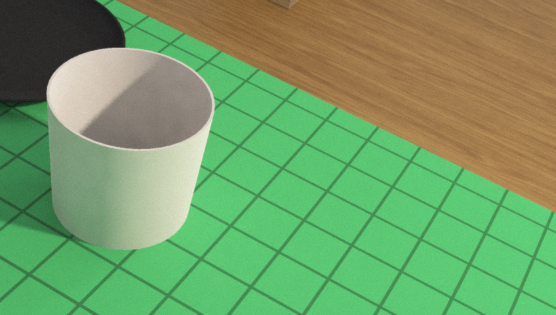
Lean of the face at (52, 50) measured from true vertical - 90°
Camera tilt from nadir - 50°
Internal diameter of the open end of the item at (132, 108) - 10.0 centimeters
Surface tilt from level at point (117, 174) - 87°
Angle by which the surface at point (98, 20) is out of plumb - 66°
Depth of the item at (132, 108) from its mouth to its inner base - 8.7 centimeters
